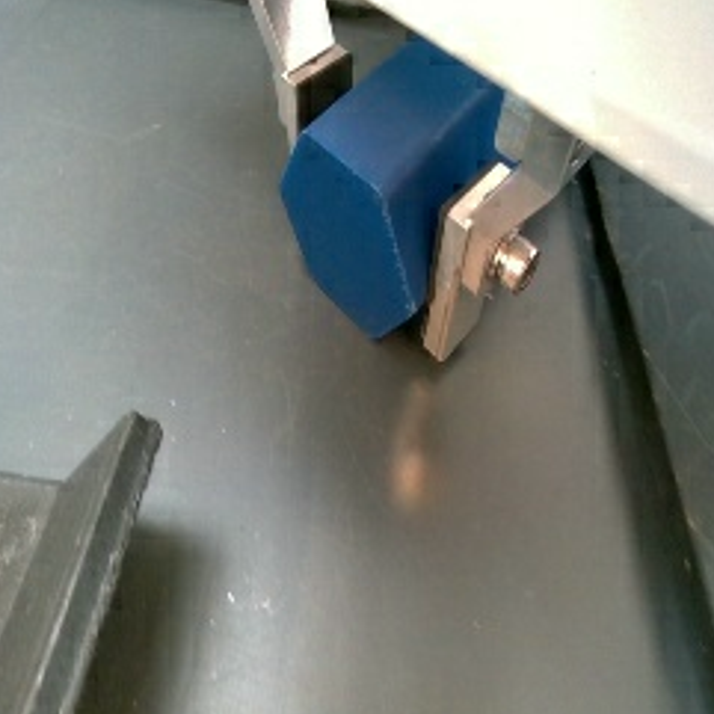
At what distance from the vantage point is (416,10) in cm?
8.2

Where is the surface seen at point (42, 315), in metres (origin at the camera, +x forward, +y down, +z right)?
(0.136, -0.009, -0.094)

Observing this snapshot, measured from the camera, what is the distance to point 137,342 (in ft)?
0.443

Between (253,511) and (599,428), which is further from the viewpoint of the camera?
(599,428)

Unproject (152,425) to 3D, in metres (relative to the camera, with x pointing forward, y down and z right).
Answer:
(0.084, 0.009, -0.037)

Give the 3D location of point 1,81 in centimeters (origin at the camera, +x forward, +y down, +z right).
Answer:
(18.8, -8.6, -14.8)

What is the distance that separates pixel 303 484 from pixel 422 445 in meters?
0.033

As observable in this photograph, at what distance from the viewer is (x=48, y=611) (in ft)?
0.228

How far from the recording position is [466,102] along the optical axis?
4.87 inches

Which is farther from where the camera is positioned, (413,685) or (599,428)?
(599,428)

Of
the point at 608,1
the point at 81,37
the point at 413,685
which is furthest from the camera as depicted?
the point at 81,37

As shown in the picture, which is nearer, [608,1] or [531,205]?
[608,1]

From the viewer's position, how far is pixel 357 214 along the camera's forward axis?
4.62 inches

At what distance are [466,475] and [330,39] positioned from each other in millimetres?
103

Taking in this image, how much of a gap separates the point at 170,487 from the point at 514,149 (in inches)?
6.75

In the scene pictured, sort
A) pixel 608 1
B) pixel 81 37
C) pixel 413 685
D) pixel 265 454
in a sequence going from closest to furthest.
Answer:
pixel 608 1
pixel 413 685
pixel 265 454
pixel 81 37

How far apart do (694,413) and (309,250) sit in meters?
0.111

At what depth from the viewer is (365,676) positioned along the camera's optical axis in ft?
0.329

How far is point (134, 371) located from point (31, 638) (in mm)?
67

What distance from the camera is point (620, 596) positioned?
0.374 ft

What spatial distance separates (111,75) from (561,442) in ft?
0.684

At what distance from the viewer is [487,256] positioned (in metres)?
0.106

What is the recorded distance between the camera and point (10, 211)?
15.4 centimetres
